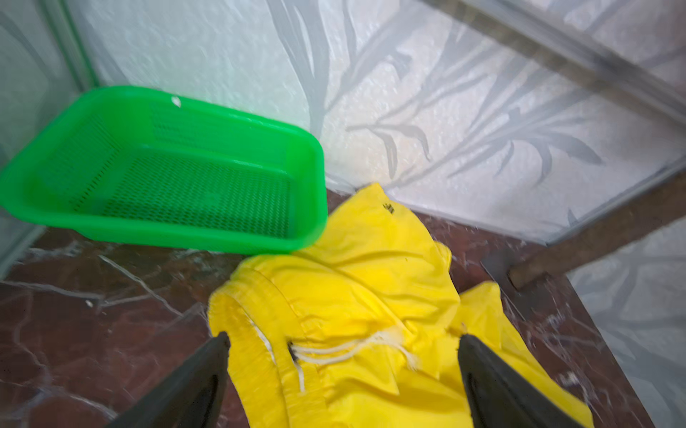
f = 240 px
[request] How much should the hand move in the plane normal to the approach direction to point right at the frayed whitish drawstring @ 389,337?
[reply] 71 millimeters right, then 222 millimeters down
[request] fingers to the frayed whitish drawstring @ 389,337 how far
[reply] 289 millimeters
